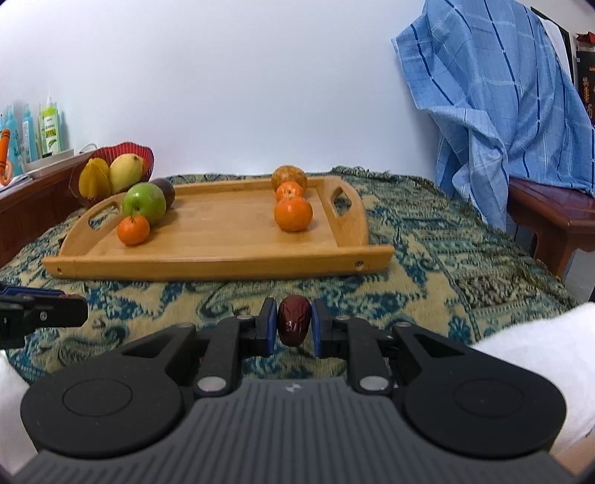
From where this photo was taken, how far away is the tray at pixel x=223, y=257 (metres)? Round it.
0.23

Camera distance of the spot at x=262, y=456 (metres)? Round it.
0.04

Find the distance between the tray at pixel x=223, y=257 and the spot at x=133, y=216. [metres] Round it.
0.15

